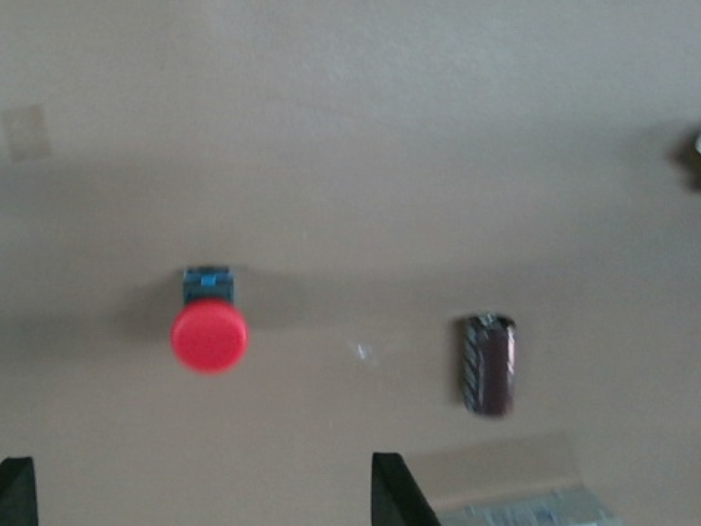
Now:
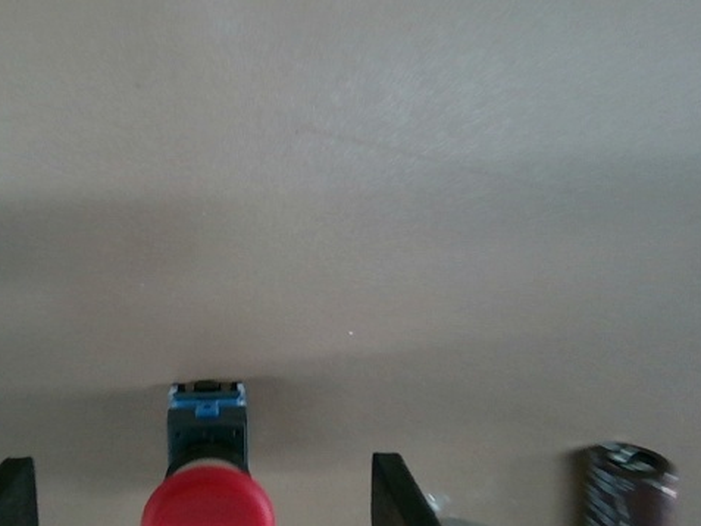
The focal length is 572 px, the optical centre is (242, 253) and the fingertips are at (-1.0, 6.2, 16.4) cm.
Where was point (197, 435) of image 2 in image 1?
[202, 294]
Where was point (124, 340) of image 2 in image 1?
[153, 239]
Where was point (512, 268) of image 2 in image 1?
[415, 193]
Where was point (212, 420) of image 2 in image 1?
[211, 288]
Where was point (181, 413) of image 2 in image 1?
[191, 284]
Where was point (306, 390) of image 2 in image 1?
[273, 274]
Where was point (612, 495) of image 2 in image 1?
[475, 345]
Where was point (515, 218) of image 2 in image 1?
[417, 159]
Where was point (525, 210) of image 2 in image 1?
[424, 154]
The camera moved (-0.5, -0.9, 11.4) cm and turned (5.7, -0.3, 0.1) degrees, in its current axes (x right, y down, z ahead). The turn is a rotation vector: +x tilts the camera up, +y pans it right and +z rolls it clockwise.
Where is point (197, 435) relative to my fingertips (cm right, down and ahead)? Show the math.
Match in image 1: (202, 294)
Lens distortion: small
Corrected for the turn = (202, 294) rotated by (-5.7, 0.3, -0.1) degrees = (205, 352)
Shift in y = 352 - 435 = -83 px
Pixels from centre = 352 - 253 = 99 px
Depth = (focal length * move down - pixels from centre * move ahead) / shift = (572 * (-0.9) - 99 * 11.4) / (-83) = (-514.8 - 1128.6) / (-83) = -1643.4 / (-83) = 19.8 cm
Right of the camera = (x - centre x) * depth / focal length = (197 - 242) * 19.8 / 572 = -1.6 cm
Down from the camera = (y - centre y) * depth / focal length = (435 - 253) * 19.8 / 572 = 6.3 cm
Offset = (right, down, depth) - fingertips = (-1.6, 6.3, 19.8) - (-1.0, 6.2, 16.4) = (-0.6, 0.1, 3.4) cm
Is that point where the fingertips would close? no
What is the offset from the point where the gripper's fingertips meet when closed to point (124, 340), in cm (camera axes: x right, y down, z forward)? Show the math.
Match in image 1: (153, 239)
Lens distortion: small
Corrected for the turn = (153, 239) rotated by (-5.7, 0.3, -0.1) degrees = (156, 296)
Shift in y = 296 - 340 = -44 px
Pixels from centre = 296 - 253 = 43 px
Depth = (focal length * move down - pixels from centre * move ahead) / shift = (572 * (-0.9) - 43 * 11.4) / (-44) = (-514.8 - 490.2) / (-44) = -1005 / (-44) = 22.8 cm
Right of the camera = (x - centre x) * depth / focal length = (124 - 242) * 22.8 / 572 = -4.7 cm
Down from the camera = (y - centre y) * depth / focal length = (340 - 253) * 22.8 / 572 = 3.5 cm
Offset = (right, down, depth) - fingertips = (-4.7, 3.5, 22.8) - (-1.0, 6.2, 16.4) = (-3.7, -2.7, 6.4) cm
Is that point where the fingertips would close? no
